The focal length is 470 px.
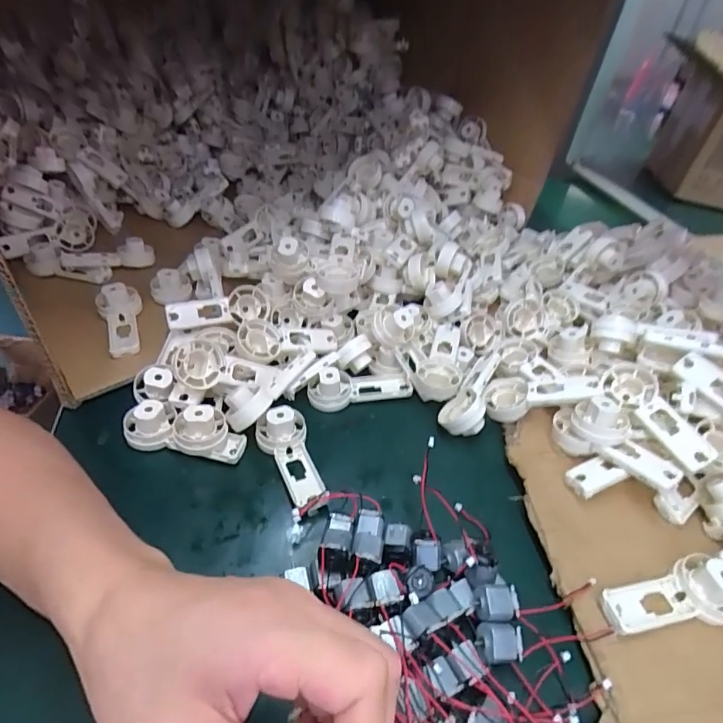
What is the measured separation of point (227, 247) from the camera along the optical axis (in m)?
0.523

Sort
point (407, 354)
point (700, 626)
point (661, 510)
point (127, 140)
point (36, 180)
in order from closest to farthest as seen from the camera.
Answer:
point (700, 626), point (661, 510), point (407, 354), point (36, 180), point (127, 140)

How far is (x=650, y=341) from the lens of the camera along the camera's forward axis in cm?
38.5

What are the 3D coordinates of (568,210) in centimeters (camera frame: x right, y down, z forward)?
(47.7, -34.7, 108.1)

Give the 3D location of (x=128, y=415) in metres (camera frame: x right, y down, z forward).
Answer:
(-0.181, 0.042, 0.365)

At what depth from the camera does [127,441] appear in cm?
35.5

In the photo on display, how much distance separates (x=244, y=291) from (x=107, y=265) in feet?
0.600

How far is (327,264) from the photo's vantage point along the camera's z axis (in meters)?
0.448

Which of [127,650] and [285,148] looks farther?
[285,148]

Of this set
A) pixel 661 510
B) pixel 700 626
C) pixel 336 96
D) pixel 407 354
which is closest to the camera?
pixel 700 626

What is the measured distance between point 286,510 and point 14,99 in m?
0.622

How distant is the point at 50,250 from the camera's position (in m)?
0.517

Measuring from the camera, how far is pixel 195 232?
2.011 ft

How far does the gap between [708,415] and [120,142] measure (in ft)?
2.364

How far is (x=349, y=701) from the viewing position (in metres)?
0.158

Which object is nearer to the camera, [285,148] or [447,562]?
[447,562]

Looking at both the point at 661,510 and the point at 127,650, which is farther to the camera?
the point at 661,510

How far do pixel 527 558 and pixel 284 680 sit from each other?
0.213 meters

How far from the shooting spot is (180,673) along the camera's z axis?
16.2 cm

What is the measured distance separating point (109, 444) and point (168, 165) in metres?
0.449

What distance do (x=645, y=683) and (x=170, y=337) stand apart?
1.403 feet

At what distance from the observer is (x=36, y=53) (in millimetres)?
669

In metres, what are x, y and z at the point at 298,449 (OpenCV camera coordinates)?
(-0.050, 0.069, 0.370)
